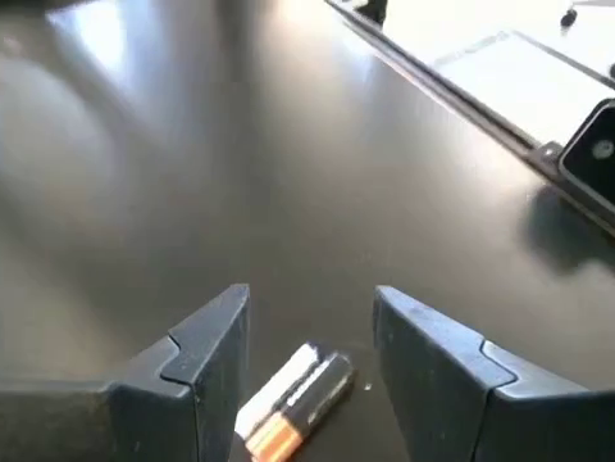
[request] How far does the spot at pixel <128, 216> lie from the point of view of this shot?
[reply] Approximately 20.6 centimetres.
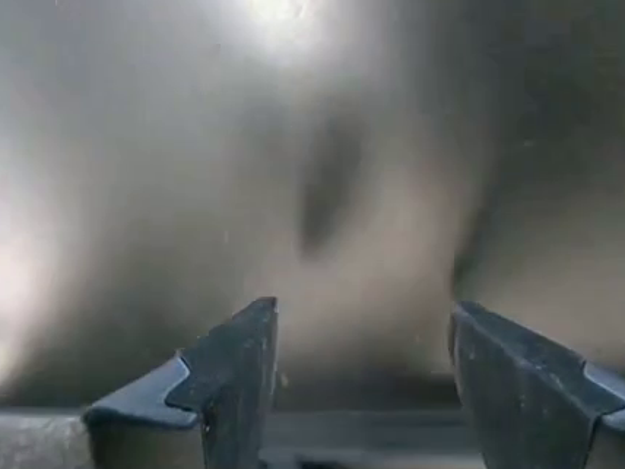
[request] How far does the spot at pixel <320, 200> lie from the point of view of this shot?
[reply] Approximately 10.4 centimetres.
